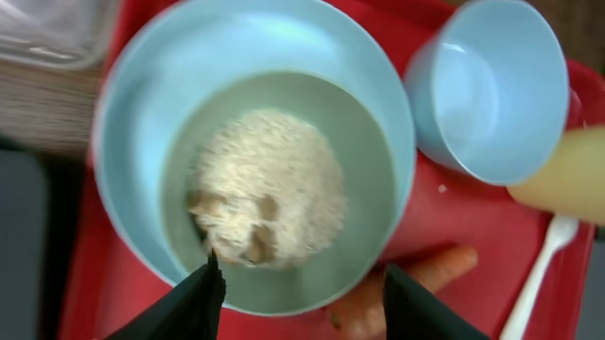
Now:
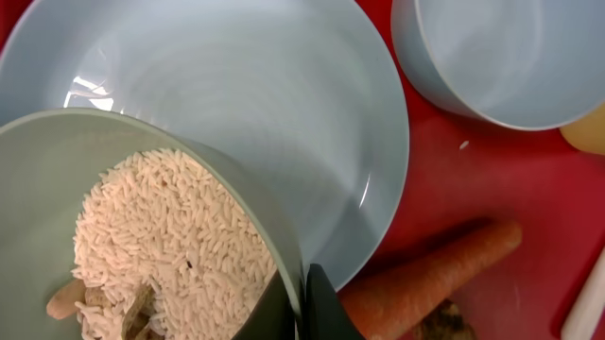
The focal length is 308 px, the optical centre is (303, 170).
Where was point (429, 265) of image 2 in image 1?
[416, 274]
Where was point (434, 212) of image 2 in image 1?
[417, 235]
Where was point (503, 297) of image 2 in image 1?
[461, 307]
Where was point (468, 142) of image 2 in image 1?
[444, 184]
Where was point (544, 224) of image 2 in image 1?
[491, 251]
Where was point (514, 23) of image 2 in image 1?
[478, 103]
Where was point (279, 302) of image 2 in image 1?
on the gripper
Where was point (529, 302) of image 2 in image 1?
[478, 312]
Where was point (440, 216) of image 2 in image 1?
[422, 239]
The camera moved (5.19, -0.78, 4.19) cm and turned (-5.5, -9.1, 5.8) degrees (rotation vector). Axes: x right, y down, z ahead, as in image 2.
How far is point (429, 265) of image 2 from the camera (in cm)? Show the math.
Same point in image 1: (416, 274)
Lens distortion: small
Corrected for the turn = (416, 274) rotated by (5.5, 9.1, -5.8) degrees = (481, 234)
Parallax in x = 481 - 429 = 52 px
Pixels from centre = 481 - 303 = 178 px
Depth = (focal length * move right - pixels from centre * move ahead) / parallax = (308 * 5.19 - 178 * 4.19) / 52 = (1598.52 - 745.82) / 52 = 852.7 / 52 = 16.4 cm
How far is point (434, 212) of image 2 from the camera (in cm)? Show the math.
Same point in image 1: (417, 235)
Lens distortion: small
Corrected for the turn = (417, 235) rotated by (5.5, 9.1, -5.8) degrees = (479, 193)
Parallax in x = 479 - 434 = 45 px
Pixels from centre = 479 - 303 = 176 px
Depth = (focal length * move right - pixels from centre * move ahead) / parallax = (308 * 5.19 - 176 * 4.19) / 45 = (1598.52 - 737.44) / 45 = 861.08 / 45 = 19.1 cm
